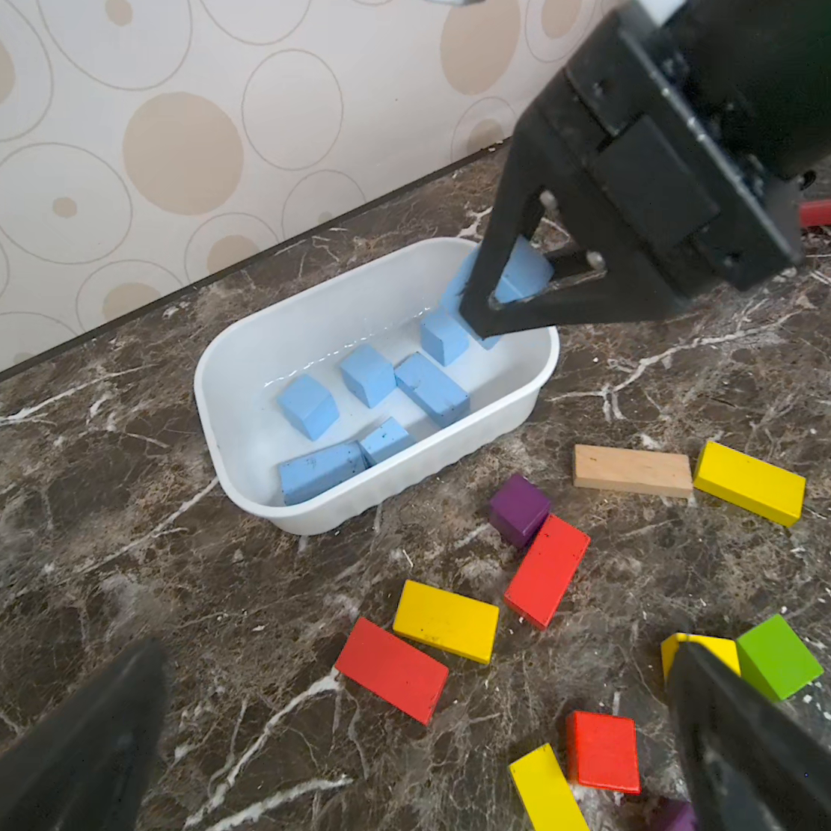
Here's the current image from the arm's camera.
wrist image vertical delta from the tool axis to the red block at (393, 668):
down 0.180 m
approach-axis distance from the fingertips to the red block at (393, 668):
0.125 m
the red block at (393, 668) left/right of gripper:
left
